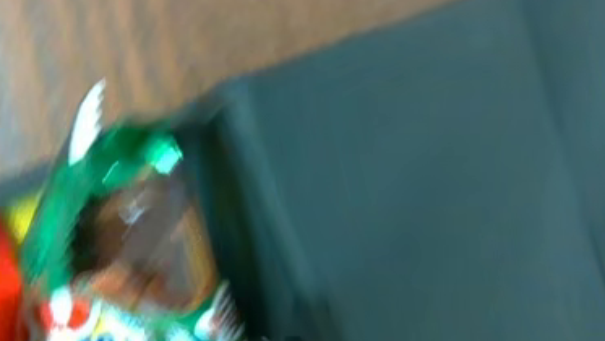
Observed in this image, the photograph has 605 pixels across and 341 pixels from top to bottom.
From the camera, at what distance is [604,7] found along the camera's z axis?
0.866 ft

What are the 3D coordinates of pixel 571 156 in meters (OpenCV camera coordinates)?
(0.121, -0.006, 0.245)

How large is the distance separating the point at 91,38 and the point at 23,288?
85mm

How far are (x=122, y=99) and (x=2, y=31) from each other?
0.04 metres

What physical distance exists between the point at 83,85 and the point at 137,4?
0.112 ft

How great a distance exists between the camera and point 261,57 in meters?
0.20

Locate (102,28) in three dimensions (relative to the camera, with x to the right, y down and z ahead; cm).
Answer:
(-6.9, -4.9, 17.8)

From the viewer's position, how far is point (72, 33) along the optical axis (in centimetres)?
17.4

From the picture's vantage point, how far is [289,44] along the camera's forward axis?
20.4 centimetres

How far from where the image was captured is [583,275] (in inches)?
9.56

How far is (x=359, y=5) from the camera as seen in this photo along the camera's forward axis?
215 millimetres

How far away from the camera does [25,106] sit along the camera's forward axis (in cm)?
16.9

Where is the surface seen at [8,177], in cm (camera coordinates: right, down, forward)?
(-9.7, 0.2, 16.7)

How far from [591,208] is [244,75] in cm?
17.4

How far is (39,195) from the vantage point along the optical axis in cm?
15.9

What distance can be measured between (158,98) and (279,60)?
0.05m

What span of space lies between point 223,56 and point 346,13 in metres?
0.05

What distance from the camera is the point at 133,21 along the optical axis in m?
0.18
